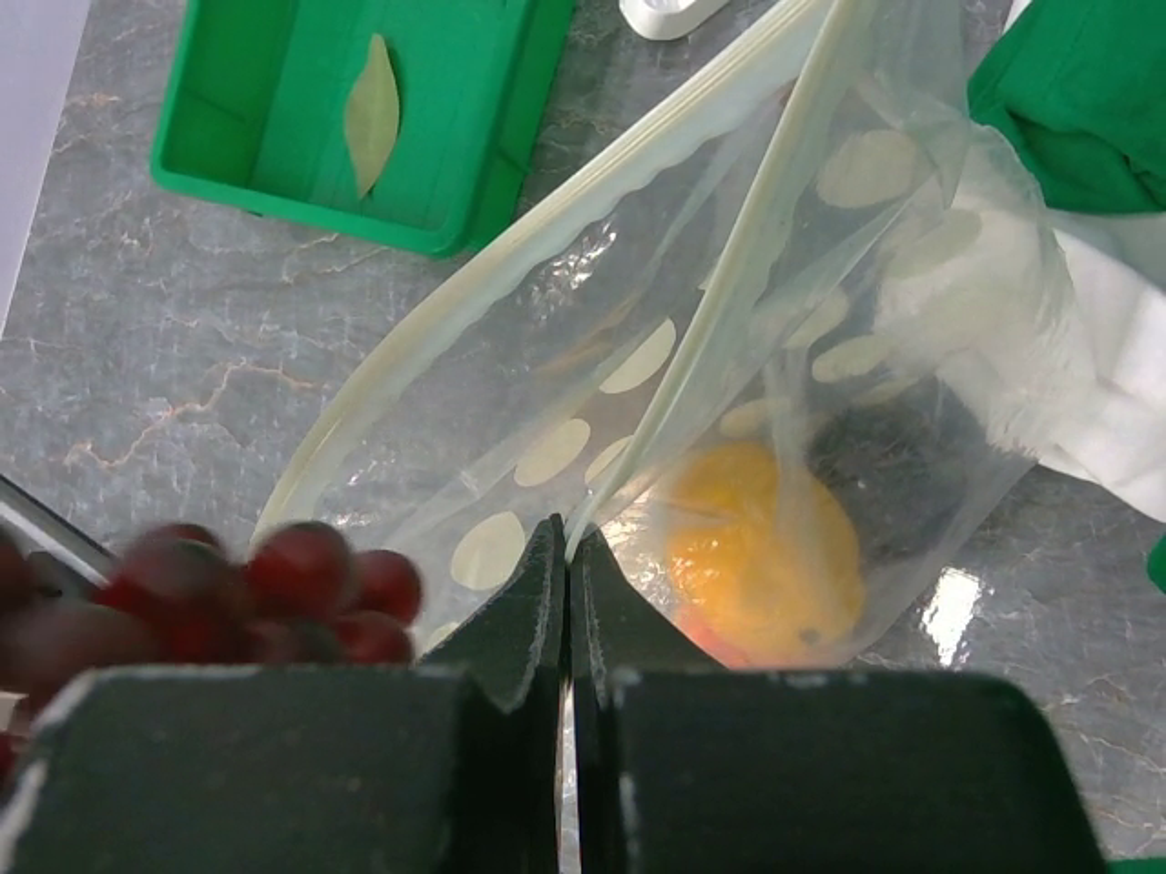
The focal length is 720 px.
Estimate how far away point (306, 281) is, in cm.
46.7
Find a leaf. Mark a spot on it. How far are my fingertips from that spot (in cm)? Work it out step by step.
Where the fingertips would meet: pixel (570, 538), depth: about 14.9 cm
Leaf: pixel (374, 101), depth: about 44.3 cm
Forward = object depth - fingertip depth = 44.3 - 14.9 = 29.4 cm
Right of the fingertips: about -12.7 cm
Down from the fingertips: about -23.2 cm
Straight-line distance = sqrt(forward^2 + right^2 + down^2) = sqrt(29.4^2 + (-12.7)^2 + (-23.2)^2) = 39.5 cm
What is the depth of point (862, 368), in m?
0.28
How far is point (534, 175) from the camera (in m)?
0.40
